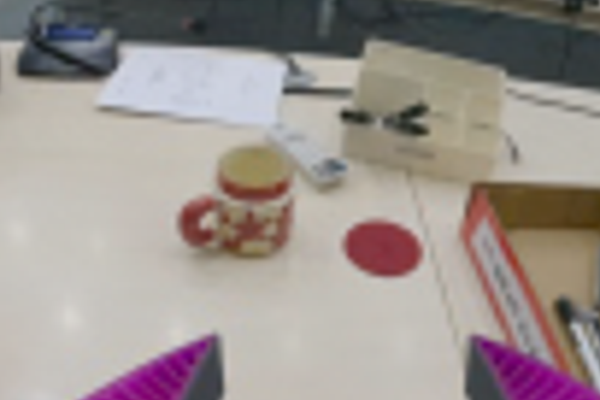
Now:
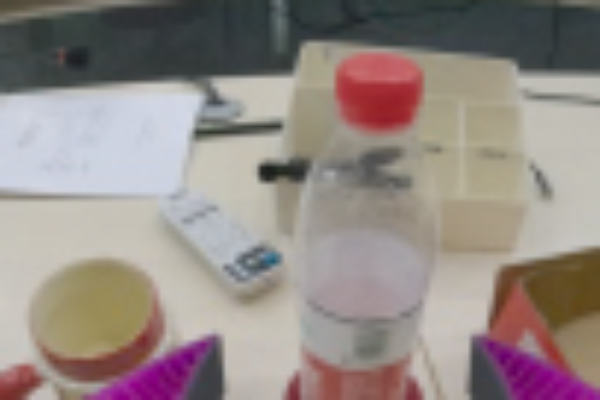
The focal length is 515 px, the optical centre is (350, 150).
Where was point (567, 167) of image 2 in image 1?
[535, 147]
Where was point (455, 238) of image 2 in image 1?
[451, 173]
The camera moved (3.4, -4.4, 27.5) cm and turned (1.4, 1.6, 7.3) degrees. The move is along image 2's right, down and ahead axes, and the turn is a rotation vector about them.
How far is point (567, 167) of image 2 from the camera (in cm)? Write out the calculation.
In image 1: (535, 147)
Lens distortion: too large to triangulate
Depth ~ 57.6 cm
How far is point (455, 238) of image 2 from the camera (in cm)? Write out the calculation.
In image 1: (451, 173)
Lens distortion: small
Corrected for the turn = (451, 173) rotated by (-1.4, -1.6, -7.3) degrees = (439, 173)
Disparity in y = 173 - 238 = -65 px
Pixels from centre = 173 - 150 = 23 px
Depth = (focal length * move down - pixels from centre * move ahead) / disparity = (515 * (-4.4) - 23 * 27.5) / (-65) = (-2266 - 632.5) / (-65) = -2898.5 / (-65) = 44.6 cm
